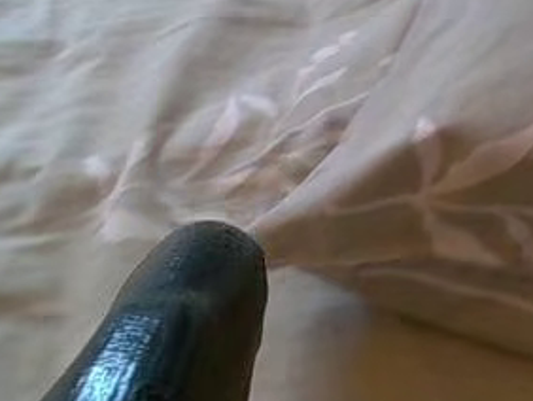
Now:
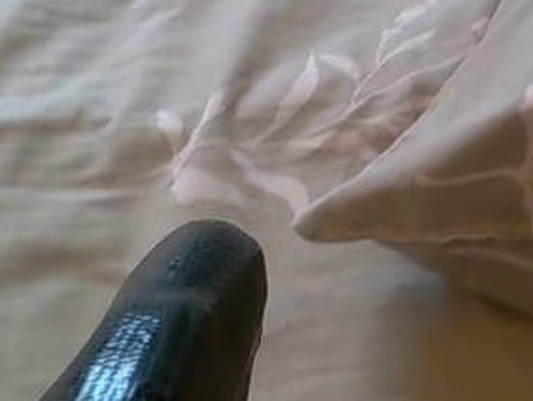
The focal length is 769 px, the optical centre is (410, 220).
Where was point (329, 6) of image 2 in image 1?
[248, 49]
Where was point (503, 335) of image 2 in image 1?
[419, 347]
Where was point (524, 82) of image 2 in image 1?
[417, 115]
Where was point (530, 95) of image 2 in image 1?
[420, 127]
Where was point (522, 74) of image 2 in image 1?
[417, 108]
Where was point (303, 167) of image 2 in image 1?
[227, 202]
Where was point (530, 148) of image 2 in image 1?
[425, 175]
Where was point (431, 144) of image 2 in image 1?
[337, 177]
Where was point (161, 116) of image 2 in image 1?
[90, 162]
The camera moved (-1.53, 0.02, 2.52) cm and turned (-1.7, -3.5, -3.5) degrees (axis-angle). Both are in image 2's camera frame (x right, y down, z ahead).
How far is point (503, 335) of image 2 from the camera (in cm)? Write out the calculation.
Same point in image 1: (419, 347)
Lens distortion: small
With the camera's turn undone = (419, 347) rotated by (1.7, 3.5, 3.5) degrees = (459, 326)
Parallax in x = 459 - 503 = -44 px
Pixels from centre = 459 - 410 = 49 px
Depth = (focal length * move right - pixels from centre * move ahead) / parallax = (769 * (-1.53) - 49 * 2.52) / (-44) = (-1176.57 - 123.48) / (-44) = -1300.05 / (-44) = 29.5 cm
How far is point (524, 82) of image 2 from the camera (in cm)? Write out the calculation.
Same point in image 1: (417, 115)
Lens distortion: small
With the camera's turn undone = (417, 115) rotated by (1.7, 3.5, 3.5) degrees = (471, 93)
Parallax in x = 471 - 524 = -53 px
Pixels from centre = 471 - 410 = 61 px
Depth = (focal length * move right - pixels from centre * move ahead) / parallax = (769 * (-1.53) - 61 * 2.52) / (-53) = (-1176.57 - 153.72) / (-53) = -1330.29 / (-53) = 25.1 cm
